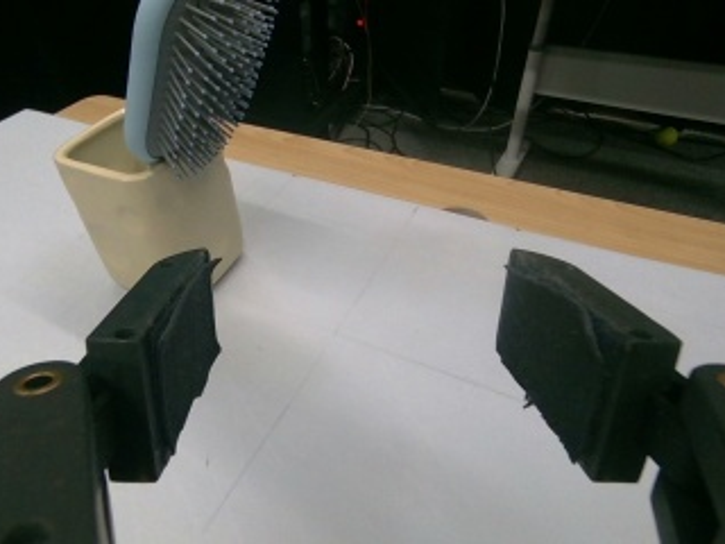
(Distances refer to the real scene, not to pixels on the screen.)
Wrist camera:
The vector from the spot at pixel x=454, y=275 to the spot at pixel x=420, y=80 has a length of one hundred fifty-two centimetres.
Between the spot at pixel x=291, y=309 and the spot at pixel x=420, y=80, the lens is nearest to the spot at pixel x=291, y=309.
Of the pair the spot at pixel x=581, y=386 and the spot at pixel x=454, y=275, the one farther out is the spot at pixel x=454, y=275.
